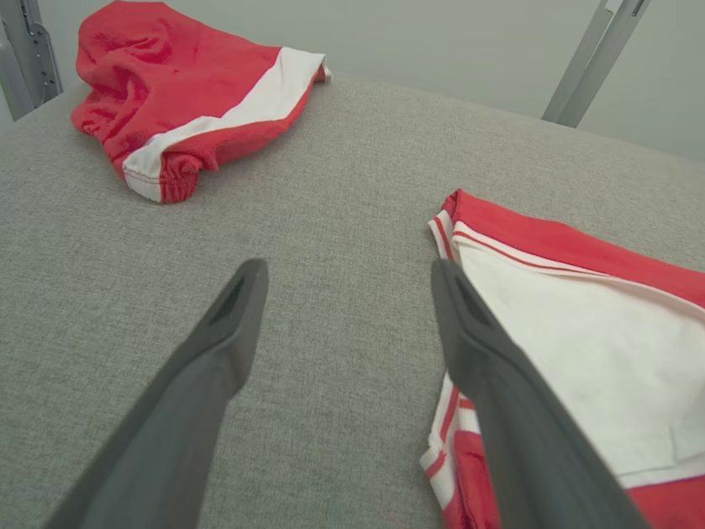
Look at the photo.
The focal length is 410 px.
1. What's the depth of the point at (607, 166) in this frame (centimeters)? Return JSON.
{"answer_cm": 39.5}
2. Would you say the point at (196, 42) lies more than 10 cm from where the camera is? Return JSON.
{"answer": true}
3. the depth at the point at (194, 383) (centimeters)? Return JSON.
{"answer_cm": 7.2}
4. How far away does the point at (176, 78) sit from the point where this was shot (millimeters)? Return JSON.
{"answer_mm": 275}
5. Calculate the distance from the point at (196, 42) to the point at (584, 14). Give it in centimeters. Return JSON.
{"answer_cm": 63.6}
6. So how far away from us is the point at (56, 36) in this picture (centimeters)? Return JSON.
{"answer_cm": 73.2}
